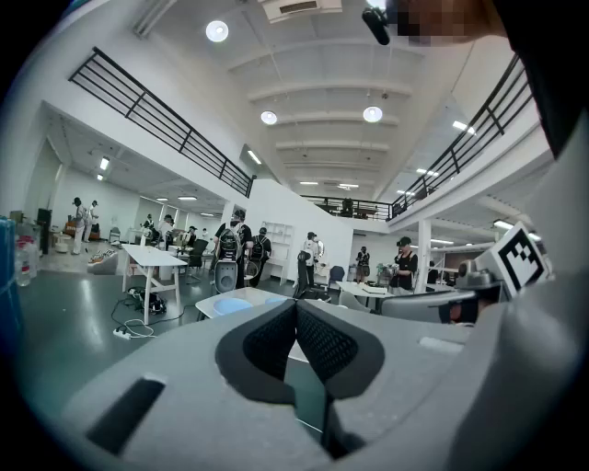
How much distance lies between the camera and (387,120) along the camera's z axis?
3688 millimetres

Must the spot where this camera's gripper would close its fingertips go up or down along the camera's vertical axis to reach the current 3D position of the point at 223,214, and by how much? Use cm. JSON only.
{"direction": "up", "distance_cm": 58.3}

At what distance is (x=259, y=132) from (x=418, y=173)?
710.4 centimetres

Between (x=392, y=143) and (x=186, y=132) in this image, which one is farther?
(x=392, y=143)

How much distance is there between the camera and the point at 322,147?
578.4 cm

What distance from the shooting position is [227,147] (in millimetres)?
3982

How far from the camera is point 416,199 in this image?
11.762 feet

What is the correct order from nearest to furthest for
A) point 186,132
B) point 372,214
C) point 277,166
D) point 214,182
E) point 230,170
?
1. point 186,132
2. point 214,182
3. point 230,170
4. point 372,214
5. point 277,166

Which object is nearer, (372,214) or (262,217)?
(262,217)

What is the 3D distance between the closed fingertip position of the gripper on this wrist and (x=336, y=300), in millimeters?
3743

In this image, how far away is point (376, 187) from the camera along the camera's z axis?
278.49 inches

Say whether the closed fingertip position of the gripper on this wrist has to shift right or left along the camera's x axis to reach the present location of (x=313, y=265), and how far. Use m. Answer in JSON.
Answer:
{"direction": "right", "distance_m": 0.499}

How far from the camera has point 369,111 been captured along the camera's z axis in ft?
9.069

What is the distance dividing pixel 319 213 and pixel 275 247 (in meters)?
1.846

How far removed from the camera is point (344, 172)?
711.9 centimetres

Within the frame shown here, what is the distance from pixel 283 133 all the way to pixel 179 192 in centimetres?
489.4

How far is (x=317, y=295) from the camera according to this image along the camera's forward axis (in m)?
1.845

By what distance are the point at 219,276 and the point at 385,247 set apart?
6450 mm

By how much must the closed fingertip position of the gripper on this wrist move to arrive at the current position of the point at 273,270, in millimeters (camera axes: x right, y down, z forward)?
(-674, 1302, 4428)

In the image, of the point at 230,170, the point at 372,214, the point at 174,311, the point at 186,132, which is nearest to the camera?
the point at 174,311

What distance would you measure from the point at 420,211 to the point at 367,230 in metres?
2.445

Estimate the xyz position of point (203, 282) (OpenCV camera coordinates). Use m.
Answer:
(-2.081, 1.214, 2.785)

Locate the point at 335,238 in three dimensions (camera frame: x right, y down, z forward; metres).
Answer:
(1.328, 0.253, 4.291)

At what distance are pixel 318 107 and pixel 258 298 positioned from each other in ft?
19.387

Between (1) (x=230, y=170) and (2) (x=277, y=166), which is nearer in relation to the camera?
(1) (x=230, y=170)

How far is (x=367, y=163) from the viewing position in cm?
602.0

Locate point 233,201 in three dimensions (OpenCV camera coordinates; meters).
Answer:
(-2.063, -0.989, 4.483)
